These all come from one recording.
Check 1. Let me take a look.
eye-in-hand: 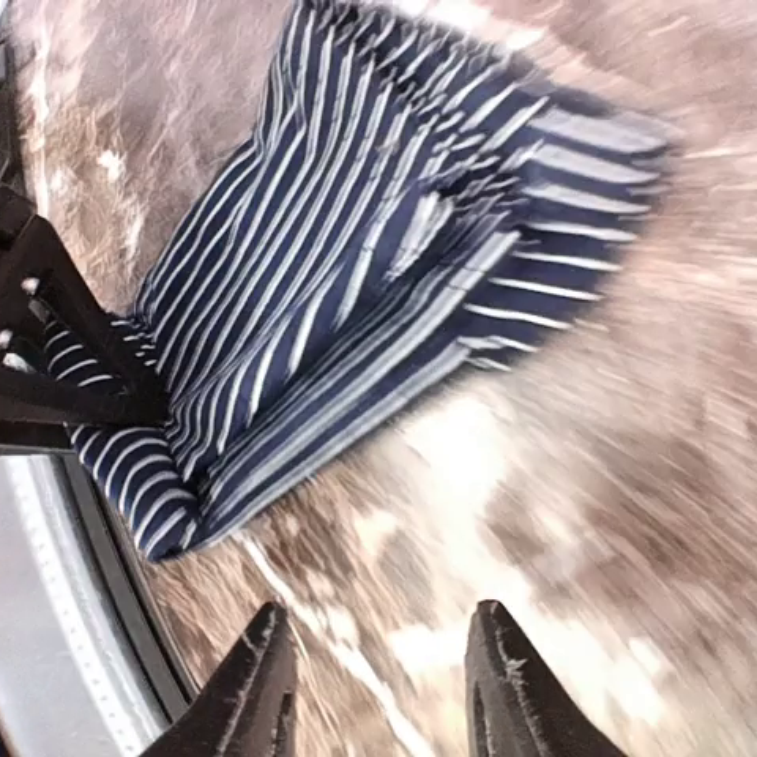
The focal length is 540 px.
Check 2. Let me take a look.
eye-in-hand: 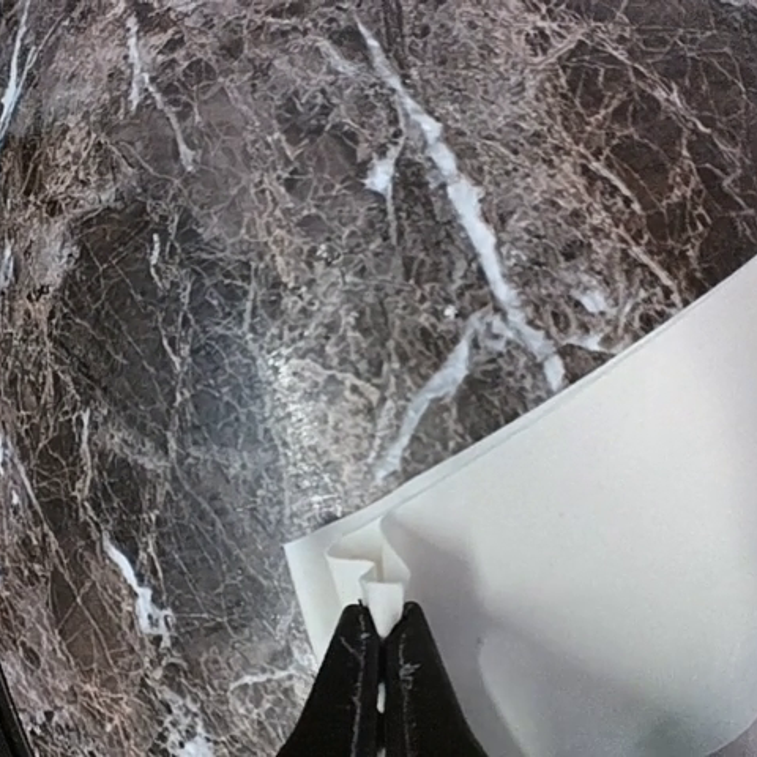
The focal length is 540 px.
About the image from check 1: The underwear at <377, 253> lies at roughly 0.13 m from the camera.
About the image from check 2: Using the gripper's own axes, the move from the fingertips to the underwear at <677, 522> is 0.06 m right, 0.03 m up and 0.01 m forward.
